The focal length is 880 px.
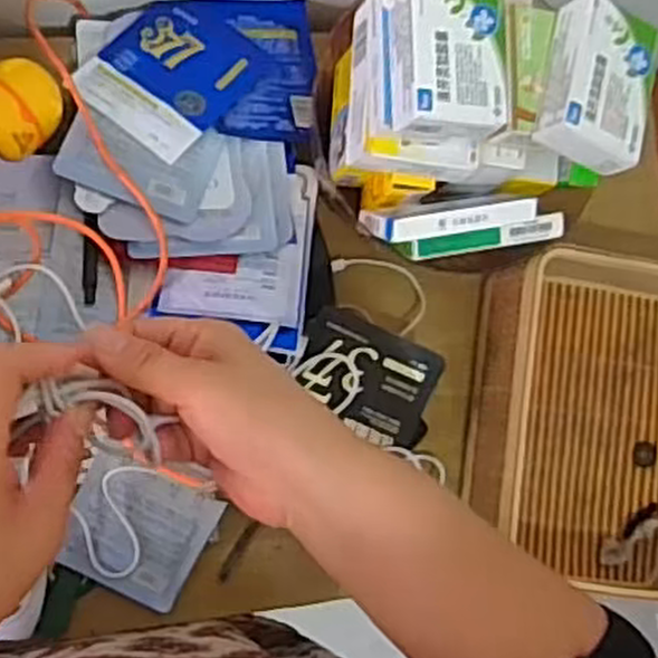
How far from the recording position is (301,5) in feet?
2.678

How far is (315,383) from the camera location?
731 mm

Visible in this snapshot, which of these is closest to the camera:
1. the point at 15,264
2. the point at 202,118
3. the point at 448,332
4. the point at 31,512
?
the point at 31,512

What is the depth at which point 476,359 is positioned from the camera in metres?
0.827

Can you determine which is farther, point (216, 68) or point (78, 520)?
point (216, 68)

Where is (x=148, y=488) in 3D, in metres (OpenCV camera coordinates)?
(-0.146, 0.130, 0.694)

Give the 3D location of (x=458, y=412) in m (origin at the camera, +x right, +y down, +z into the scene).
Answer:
(0.116, 0.079, 0.827)

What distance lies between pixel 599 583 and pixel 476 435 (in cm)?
17.2

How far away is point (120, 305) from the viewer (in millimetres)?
683

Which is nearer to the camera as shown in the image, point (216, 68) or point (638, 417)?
point (216, 68)

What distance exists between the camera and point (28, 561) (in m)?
0.328

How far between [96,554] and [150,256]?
0.791ft

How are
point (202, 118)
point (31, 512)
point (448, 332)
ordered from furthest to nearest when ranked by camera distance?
1. point (448, 332)
2. point (202, 118)
3. point (31, 512)

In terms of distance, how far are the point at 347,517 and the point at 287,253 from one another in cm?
38.1

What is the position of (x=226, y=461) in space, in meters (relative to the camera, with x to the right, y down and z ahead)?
(-0.042, 0.055, 0.358)

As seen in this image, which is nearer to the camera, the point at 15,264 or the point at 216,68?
the point at 15,264

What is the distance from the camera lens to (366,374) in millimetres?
739

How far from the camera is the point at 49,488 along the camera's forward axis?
339 millimetres

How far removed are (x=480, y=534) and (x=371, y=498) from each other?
0.046 m

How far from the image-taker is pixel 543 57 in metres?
0.685

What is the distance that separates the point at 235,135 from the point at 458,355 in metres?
0.286

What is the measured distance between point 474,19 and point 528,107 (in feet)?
0.237

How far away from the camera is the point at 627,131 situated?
2.226 ft
